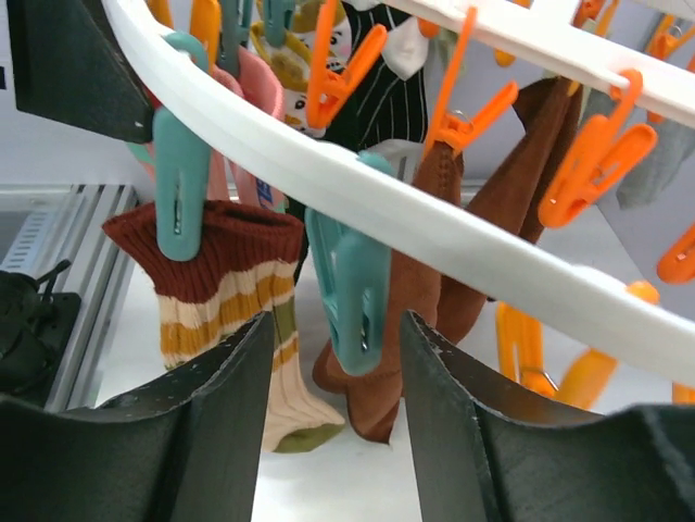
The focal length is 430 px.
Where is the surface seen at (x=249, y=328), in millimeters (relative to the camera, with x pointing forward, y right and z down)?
(123, -28, 19)

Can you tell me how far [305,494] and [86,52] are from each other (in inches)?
15.45

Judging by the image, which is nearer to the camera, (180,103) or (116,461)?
(116,461)

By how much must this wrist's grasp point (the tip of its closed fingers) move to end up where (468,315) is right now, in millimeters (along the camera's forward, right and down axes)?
(268, 122, 30)

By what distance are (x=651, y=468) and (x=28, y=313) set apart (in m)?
0.493

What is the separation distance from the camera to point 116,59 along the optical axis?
13.7 centimetres

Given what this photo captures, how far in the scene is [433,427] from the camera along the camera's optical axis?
3.60 inches

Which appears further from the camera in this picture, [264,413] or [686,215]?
[686,215]

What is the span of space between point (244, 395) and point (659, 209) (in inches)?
25.97

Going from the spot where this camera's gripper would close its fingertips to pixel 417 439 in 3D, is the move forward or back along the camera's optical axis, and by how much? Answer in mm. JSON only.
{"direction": "back", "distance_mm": 38}

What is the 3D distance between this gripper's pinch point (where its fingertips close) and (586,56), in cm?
13.5

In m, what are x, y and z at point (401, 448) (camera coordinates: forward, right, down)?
(0.434, 0.055, 0.188)

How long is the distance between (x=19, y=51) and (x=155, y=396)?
0.157m

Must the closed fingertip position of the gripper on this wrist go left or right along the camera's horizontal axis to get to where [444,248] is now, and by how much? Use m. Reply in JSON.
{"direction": "right", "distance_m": 0.024}

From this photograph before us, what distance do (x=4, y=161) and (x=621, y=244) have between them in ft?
3.012

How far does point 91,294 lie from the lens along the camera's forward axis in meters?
0.527

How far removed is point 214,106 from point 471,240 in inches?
2.69

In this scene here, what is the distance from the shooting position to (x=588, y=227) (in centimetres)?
66.0

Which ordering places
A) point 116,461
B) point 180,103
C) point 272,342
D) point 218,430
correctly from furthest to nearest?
point 272,342
point 180,103
point 218,430
point 116,461

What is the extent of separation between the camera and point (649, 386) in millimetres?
493

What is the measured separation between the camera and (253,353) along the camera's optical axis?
11.4 centimetres

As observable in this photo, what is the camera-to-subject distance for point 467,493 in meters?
0.068

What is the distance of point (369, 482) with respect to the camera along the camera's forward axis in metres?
0.412

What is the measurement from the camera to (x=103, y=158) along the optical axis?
0.623 meters

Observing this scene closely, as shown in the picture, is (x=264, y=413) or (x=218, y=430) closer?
(x=218, y=430)

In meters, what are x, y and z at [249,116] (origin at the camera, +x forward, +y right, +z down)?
(0.099, -0.023, -0.034)

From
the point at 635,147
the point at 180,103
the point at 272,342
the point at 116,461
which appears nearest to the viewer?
the point at 116,461
